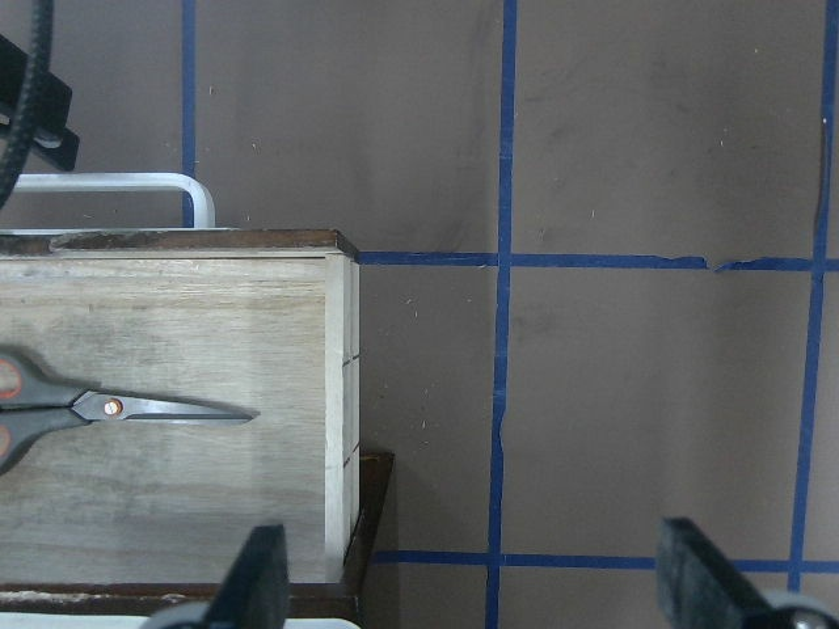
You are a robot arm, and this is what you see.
> how far do I still have to push forward to be even with the handle at column 21, row 426
186 mm
> Robot, is the scissors at column 39, row 405 under 600 mm from your finger tips?
yes
> so is the handle at column 21, row 426 left of the tool tip or what
yes
